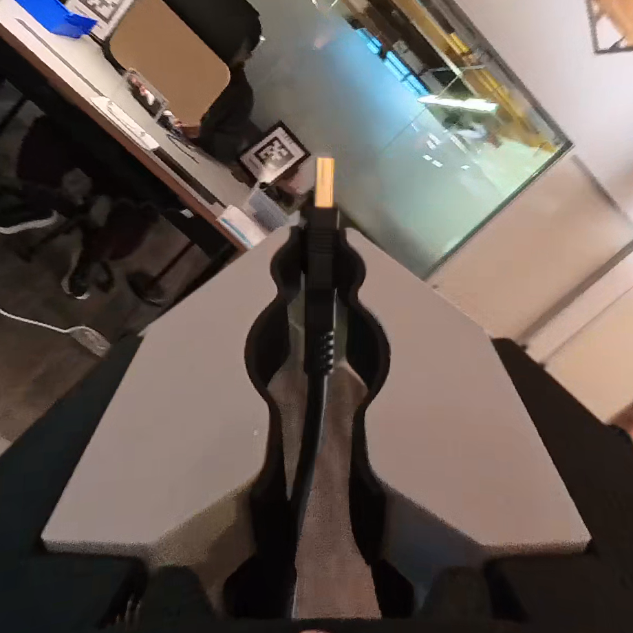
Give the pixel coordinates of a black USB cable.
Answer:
(318, 335)

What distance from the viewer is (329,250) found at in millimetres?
129

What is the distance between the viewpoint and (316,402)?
14.9 cm

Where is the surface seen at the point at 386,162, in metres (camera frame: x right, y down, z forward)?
(0.514, -1.163, 4.037)

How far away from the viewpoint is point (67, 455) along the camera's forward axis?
0.252 ft

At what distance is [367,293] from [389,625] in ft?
0.205

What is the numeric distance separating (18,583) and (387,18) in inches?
166.11

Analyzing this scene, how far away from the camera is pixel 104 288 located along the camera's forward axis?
2.718 metres

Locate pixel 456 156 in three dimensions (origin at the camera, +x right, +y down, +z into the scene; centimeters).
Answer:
(103.6, -121.0, 403.4)

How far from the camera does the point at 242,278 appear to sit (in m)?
0.111

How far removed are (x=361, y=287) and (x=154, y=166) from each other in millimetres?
1754

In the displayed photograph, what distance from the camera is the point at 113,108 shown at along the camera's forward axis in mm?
1769

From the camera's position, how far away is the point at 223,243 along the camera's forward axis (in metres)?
1.870

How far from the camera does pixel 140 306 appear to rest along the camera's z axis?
2875 millimetres
